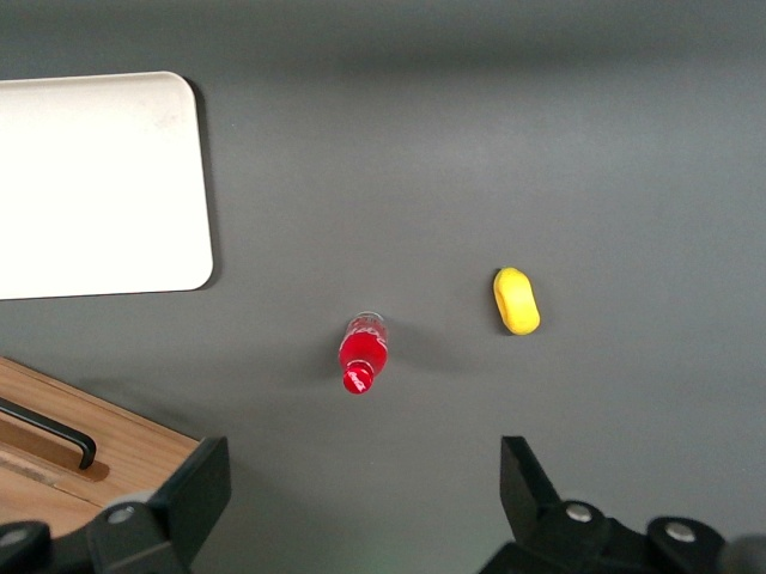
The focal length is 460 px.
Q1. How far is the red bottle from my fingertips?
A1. 0.298 m

